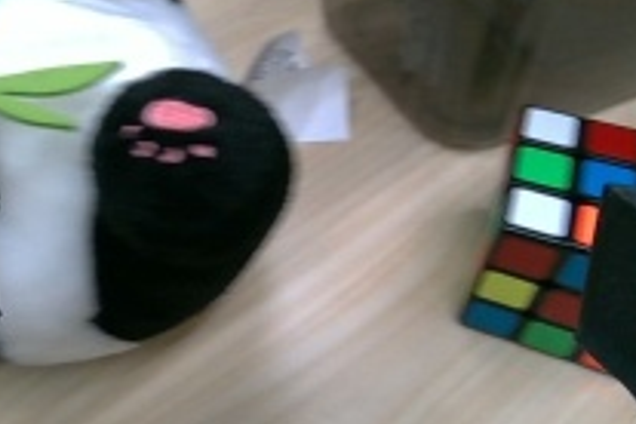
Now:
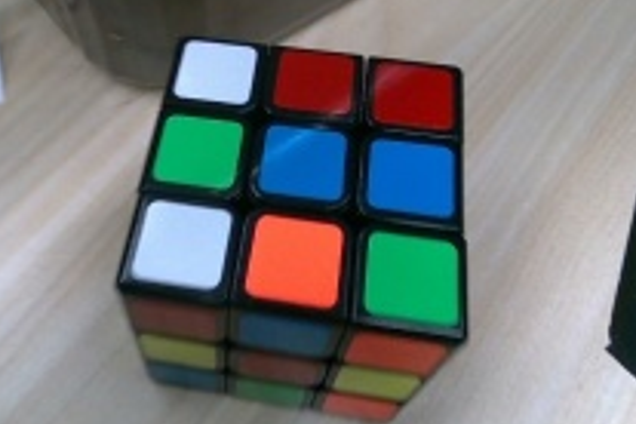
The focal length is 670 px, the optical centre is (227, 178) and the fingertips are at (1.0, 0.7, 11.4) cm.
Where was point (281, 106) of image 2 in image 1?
[594, 151]
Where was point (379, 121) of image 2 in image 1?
out of view
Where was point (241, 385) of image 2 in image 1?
[529, 329]
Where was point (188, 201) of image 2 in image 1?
[540, 192]
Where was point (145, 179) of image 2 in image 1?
[511, 179]
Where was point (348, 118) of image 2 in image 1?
out of view
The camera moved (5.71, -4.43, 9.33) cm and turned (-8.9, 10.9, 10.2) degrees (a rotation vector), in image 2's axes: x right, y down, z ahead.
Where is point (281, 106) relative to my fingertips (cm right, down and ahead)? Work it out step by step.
Same point in image 1: (594, 151)
Lens distortion: small
With the camera's turn undone = (594, 151) rotated by (8.9, -10.9, -10.2) degrees = (431, 1)
Disparity in x = 431 - 281 = 150 px
Pixels from centre = 431 - 227 = 204 px
Depth = (focal length * move right - pixels from centre * move ahead) / disparity = (670 * 5.71 - 204 * 9.33) / 150 = (3825.7 - 1903.32) / 150 = 1922.38 / 150 = 12.8 cm
Right of the camera = (x - centre x) * depth / focal length = (281 - 227) * 12.8 / 670 = 1.0 cm
Down from the camera = (y - centre y) * depth / focal length = (106 - 178) * 12.8 / 670 = -1.4 cm
From the fingertips = (right, down, depth) - fingertips = (1.0, -1.4, 12.8) - (1.0, 0.7, 11.4) = (0.0, -2.1, 1.4) cm
Between the fingers? no
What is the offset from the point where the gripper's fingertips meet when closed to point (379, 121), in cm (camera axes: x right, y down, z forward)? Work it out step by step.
Same point in image 1: out of view, so can't triangulate
Estimated depth: about 12.1 cm
Right of the camera = (x - centre x) * depth / focal length = (379 - 227) * 12.1 / 670 = 2.7 cm
Down from the camera = (y - centre y) * depth / focal length = (121 - 178) * 12.1 / 670 = -1.0 cm
From the fingertips = (right, down, depth) - fingertips = (2.7, -1.0, 12.1) - (1.0, 0.7, 11.4) = (1.7, -1.7, 0.7) cm
Between the fingers? maybe
